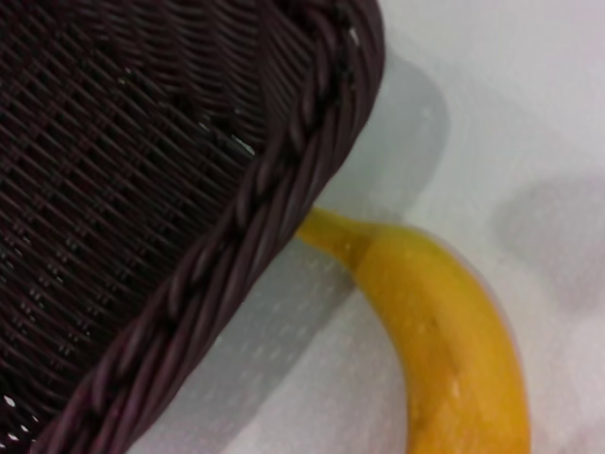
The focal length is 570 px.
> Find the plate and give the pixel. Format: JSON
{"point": null}
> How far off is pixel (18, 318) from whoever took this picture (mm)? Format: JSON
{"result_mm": 216}
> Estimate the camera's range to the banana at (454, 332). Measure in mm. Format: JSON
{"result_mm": 172}
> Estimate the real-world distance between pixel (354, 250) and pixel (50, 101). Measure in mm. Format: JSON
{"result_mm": 137}
